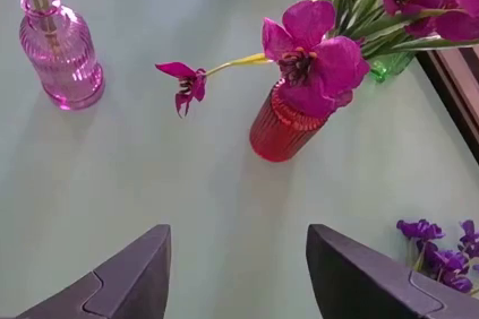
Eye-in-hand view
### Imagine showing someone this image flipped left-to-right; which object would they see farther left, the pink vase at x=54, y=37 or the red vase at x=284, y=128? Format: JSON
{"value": "the red vase"}

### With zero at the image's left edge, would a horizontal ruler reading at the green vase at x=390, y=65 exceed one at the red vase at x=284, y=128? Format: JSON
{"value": "yes"}

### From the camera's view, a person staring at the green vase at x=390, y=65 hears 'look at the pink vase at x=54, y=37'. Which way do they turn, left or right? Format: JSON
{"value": "left"}

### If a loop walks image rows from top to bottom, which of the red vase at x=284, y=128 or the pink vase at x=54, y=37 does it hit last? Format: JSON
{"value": "the red vase"}

